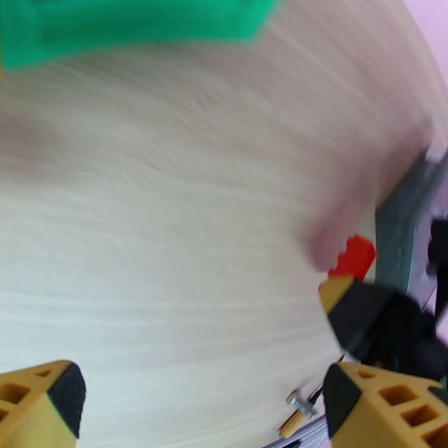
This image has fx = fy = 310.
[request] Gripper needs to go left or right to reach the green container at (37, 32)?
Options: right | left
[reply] left
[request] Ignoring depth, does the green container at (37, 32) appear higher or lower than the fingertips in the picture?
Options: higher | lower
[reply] higher
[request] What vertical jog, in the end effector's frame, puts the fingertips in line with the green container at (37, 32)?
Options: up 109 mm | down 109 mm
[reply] up 109 mm
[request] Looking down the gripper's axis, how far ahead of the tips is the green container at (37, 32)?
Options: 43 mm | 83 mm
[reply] 43 mm
